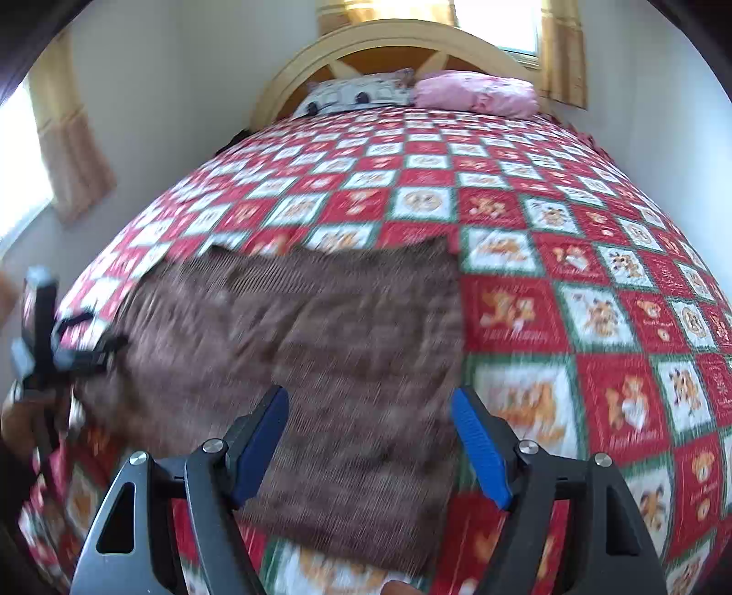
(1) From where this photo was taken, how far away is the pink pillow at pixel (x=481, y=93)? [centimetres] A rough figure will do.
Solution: That's 84 centimetres.
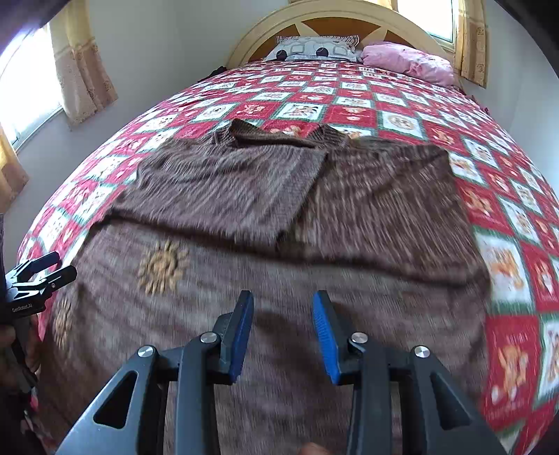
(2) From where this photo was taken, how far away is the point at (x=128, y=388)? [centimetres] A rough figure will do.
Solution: That's 4 centimetres.
